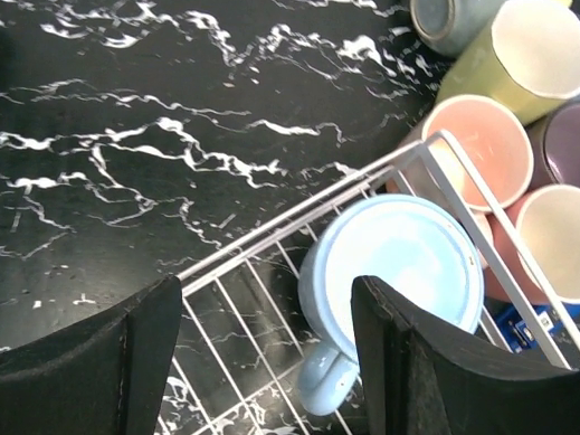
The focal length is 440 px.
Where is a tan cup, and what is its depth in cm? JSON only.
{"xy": [530, 60], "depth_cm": 31.5}
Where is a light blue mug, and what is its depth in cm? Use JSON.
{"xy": [393, 237], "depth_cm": 24.9}
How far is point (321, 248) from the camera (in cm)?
24.3
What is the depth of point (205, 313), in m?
0.35
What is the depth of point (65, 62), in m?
0.37
